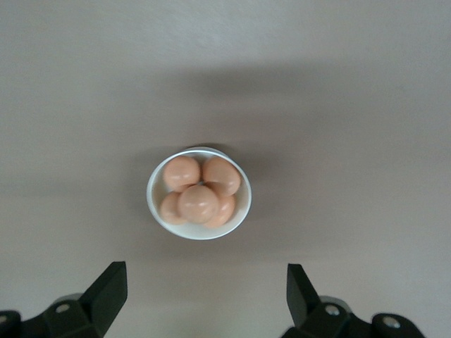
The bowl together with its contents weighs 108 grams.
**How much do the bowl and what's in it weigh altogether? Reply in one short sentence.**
The bowl and its contents weigh 108 grams.

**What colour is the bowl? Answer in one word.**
White

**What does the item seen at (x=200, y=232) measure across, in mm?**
121

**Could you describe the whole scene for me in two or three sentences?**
A small, pale round bowl holding several smooth, egg-like objects sits on a plain light surface. Soft shadows spread around the bowl, and two dark gripper fingers reach in from the bottom corners of the view.

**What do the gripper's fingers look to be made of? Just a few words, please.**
Black plastic or coated metal

